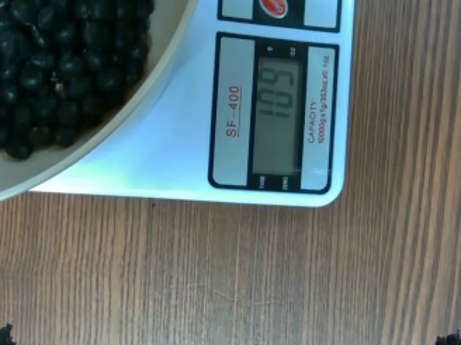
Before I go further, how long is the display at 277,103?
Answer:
5.1 cm
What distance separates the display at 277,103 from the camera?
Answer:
20.2 cm
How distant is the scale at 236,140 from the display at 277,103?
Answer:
2.5 cm
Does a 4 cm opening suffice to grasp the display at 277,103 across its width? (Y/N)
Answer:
Y
